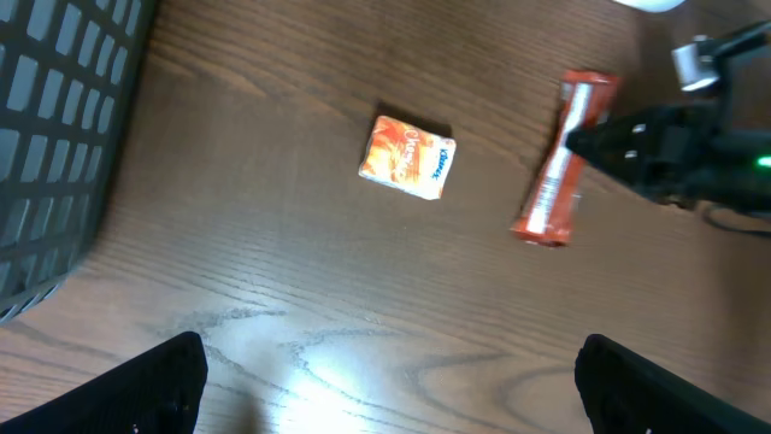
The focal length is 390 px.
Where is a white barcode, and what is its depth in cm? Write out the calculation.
Location: (582, 94)
Edges: (534, 232), (585, 84)
Span in pixels = √((585 − 534)² + (232 − 84)²) = 157 px
Real span ≈ 15.3 cm
Distance = focal length × real span ÷ span in pixels = 390 × 15.3 ÷ 157 = 38.0 cm
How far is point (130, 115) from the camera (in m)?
0.329
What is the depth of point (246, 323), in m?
0.355
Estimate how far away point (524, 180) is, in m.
0.385
